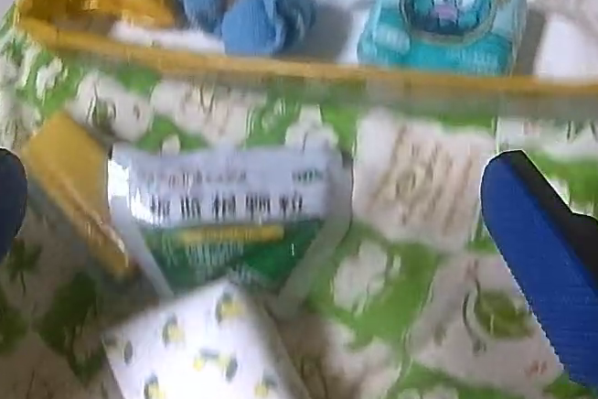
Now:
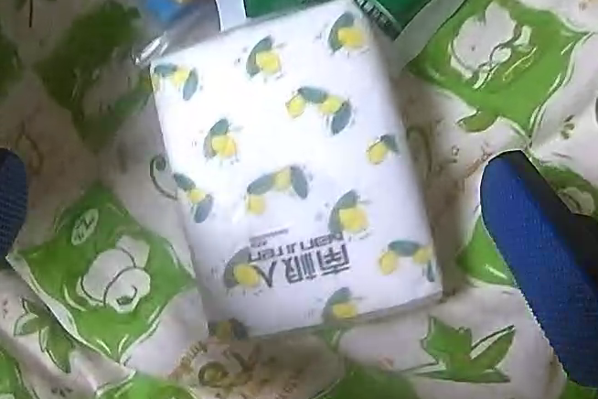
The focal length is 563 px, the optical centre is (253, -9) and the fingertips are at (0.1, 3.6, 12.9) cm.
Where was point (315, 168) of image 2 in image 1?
out of view
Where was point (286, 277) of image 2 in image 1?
out of view
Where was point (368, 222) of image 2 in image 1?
out of view
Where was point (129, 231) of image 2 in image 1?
out of view
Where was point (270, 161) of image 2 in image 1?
out of view
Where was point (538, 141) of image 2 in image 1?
[413, 351]
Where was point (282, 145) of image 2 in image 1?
[195, 391]
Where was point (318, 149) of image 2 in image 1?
[219, 391]
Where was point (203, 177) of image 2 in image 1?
out of view
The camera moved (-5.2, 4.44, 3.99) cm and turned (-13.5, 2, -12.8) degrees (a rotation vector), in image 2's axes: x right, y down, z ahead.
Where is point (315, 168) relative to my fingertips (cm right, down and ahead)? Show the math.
Match in image 1: out of view, so can't triangulate
Estimated depth ≈ 11.8 cm
Right of the camera ≈ 1.3 cm
Down from the camera ≈ 3.9 cm
From the fingertips = (right, down, depth) - fingertips = (1.3, 3.9, 11.8) - (0.1, 3.6, 12.9) = (1.2, 0.3, -1.1) cm
Would closing now pinch that exact spot? yes
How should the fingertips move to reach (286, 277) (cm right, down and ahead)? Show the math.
Match in image 1: out of view, so can't triangulate
Estimated depth ≈ 11.0 cm
Right of the camera ≈ 0.7 cm
Down from the camera ≈ 6.2 cm
From the fingertips = (right, down, depth) - fingertips = (0.7, 6.2, 11.0) - (0.1, 3.6, 12.9) = (0.6, 2.6, -1.9) cm
Would closing now pinch that exact spot? no
